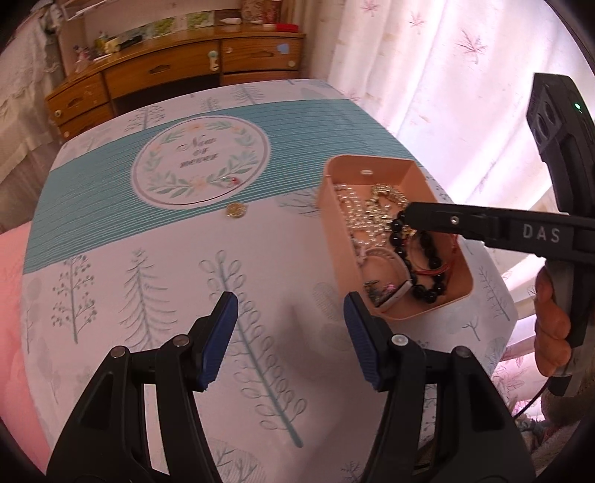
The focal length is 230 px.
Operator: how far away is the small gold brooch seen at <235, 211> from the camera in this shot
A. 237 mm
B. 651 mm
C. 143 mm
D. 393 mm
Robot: A
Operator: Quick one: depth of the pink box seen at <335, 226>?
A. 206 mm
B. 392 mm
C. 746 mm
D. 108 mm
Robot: A
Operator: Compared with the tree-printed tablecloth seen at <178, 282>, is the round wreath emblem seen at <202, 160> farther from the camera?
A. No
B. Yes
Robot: B
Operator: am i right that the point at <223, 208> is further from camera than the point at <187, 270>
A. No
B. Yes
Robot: B
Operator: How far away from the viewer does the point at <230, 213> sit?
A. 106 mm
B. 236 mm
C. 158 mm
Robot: B
